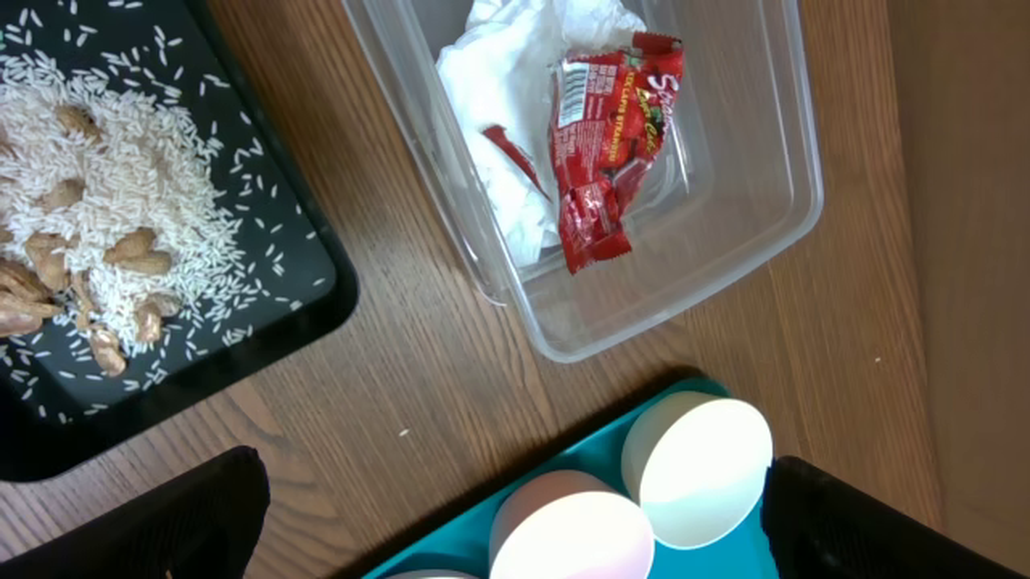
To decrease the gap between the rice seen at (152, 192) and the red snack wrapper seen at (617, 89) by moving only the rice, do I sweep it right or left in the image? Right
To give the red snack wrapper more sideways clearance from the rice, which way should the red snack wrapper be slid in the image, right or left? Right
To look directly at the white bowl seen at (699, 441), should a person sharing the camera's viewpoint turn left or right? Right
